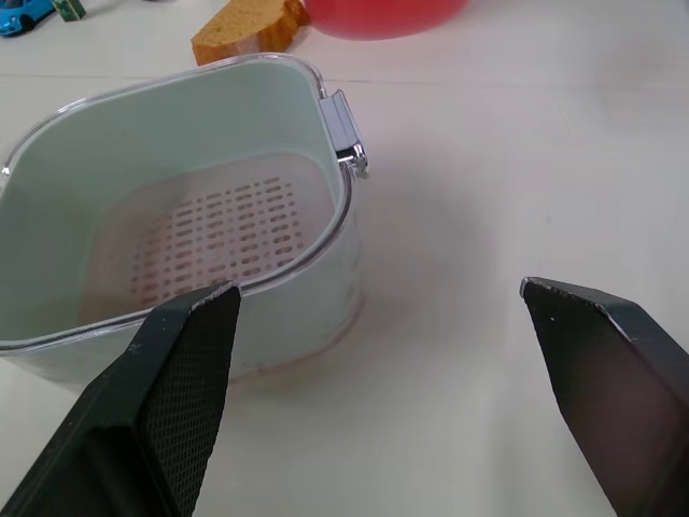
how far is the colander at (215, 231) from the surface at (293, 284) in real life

approx. 5 inches

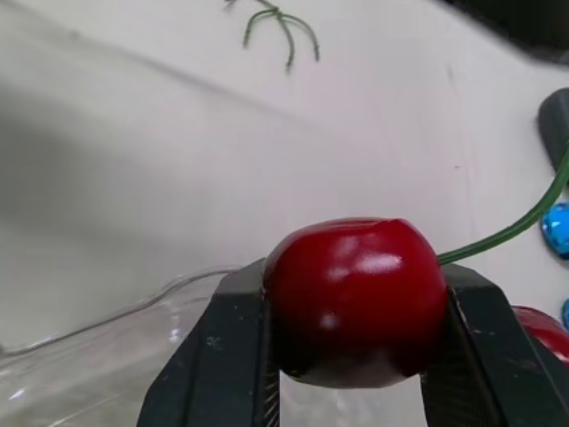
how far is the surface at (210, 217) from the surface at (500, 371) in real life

approx. 9 inches

